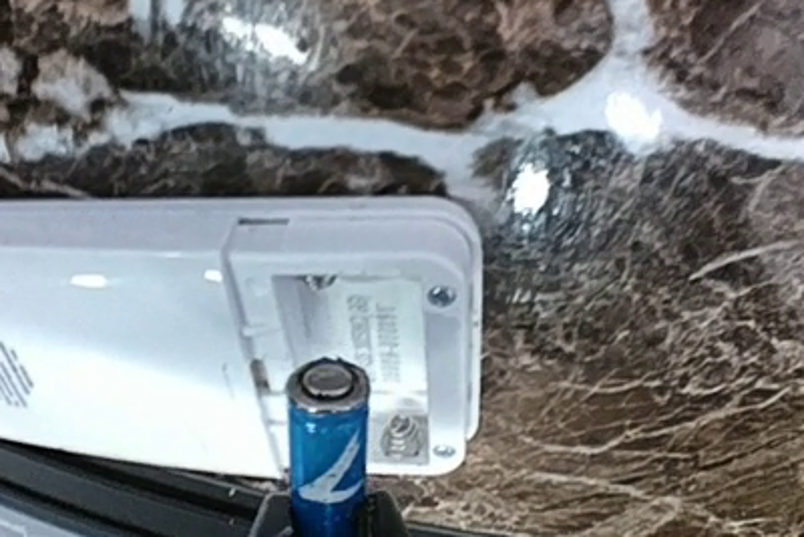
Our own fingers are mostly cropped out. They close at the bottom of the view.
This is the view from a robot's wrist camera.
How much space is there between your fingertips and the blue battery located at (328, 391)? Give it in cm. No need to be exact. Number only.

3

